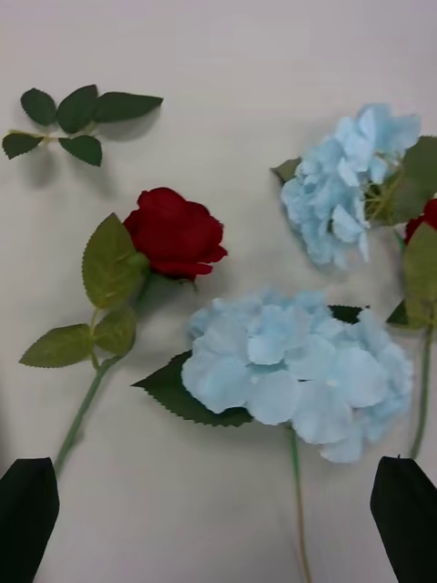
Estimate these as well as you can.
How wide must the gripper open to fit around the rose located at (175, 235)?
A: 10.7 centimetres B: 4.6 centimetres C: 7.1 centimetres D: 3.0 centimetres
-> C
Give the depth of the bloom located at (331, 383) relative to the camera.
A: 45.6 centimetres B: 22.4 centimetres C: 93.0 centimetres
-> B
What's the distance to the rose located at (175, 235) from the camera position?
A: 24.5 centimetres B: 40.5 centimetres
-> A
